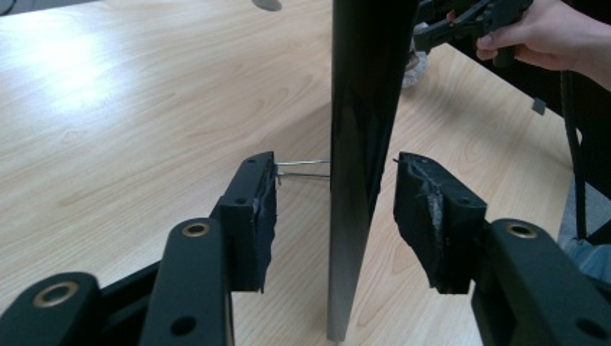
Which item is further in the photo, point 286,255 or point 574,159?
point 574,159

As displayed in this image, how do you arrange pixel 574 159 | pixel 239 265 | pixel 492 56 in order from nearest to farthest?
pixel 239 265, pixel 492 56, pixel 574 159

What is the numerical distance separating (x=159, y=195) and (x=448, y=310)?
265 mm

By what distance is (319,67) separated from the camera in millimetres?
430

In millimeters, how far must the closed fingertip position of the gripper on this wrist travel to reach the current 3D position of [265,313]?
159

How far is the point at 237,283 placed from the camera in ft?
0.26

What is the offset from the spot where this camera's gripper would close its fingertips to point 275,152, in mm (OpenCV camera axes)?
(-40, -23, 211)

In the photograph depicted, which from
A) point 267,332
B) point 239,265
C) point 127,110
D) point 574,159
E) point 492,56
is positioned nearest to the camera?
point 239,265

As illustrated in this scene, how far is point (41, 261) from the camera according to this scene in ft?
0.69

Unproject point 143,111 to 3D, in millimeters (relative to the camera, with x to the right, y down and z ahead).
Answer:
(-160, -60, 307)

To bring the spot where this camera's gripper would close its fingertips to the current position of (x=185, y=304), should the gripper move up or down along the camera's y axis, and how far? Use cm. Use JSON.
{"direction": "down", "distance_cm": 2.0}

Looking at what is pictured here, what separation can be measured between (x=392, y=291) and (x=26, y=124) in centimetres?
34.4

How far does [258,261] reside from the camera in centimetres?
8.0

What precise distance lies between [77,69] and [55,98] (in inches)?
1.75

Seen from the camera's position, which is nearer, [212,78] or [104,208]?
[104,208]

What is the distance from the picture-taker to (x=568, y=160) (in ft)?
1.50

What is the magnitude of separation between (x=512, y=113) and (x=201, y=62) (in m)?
0.47

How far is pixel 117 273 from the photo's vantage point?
21.8 centimetres

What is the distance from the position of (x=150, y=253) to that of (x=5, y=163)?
13.7cm

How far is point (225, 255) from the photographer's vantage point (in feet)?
0.22

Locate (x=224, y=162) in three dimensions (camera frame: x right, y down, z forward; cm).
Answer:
(-7.7, -1.0, 29.7)

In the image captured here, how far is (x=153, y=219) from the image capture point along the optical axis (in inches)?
9.74

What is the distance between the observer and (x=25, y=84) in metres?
0.29

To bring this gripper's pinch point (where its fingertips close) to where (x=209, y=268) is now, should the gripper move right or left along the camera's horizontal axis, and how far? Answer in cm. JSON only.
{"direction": "left", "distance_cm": 2.8}

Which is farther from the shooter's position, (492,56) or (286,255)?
(492,56)

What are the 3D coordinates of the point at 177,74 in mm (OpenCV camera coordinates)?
(-143, -111, 351)

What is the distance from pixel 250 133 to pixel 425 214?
0.865ft
